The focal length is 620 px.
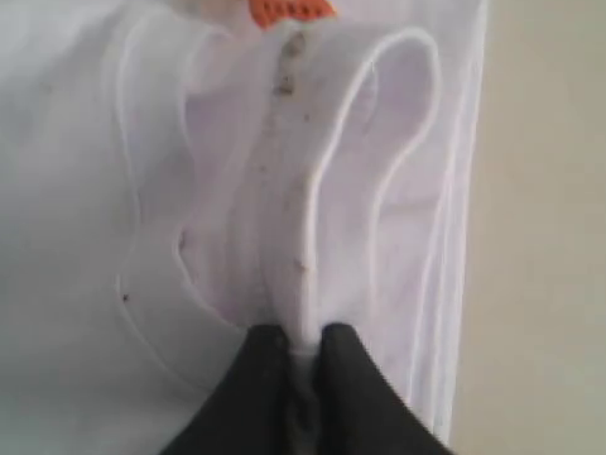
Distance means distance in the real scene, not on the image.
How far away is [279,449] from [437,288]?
128 mm

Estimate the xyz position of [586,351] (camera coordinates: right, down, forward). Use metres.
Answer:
(0.087, 0.038, 0.194)

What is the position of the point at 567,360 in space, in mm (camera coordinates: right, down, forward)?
(81, 41, 195)

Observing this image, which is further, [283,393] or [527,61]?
[527,61]

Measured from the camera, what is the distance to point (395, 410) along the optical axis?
88 millimetres

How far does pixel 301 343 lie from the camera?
0.353 ft

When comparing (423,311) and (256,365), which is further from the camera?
(423,311)

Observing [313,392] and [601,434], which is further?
[601,434]

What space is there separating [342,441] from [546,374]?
13.6 cm

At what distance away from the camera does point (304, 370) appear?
10.0cm

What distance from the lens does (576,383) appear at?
19.4 cm

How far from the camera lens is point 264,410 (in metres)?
0.086

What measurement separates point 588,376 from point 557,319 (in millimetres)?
19

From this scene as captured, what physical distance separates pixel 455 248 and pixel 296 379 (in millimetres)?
112

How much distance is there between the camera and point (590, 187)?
19.6cm

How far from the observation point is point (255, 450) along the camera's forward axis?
0.077 m

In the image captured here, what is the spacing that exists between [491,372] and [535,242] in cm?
4.3

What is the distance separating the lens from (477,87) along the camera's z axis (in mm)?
200

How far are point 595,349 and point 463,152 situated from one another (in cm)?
7.2

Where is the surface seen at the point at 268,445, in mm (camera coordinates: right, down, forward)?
(-4, 27, 80)

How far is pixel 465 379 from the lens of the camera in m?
0.197
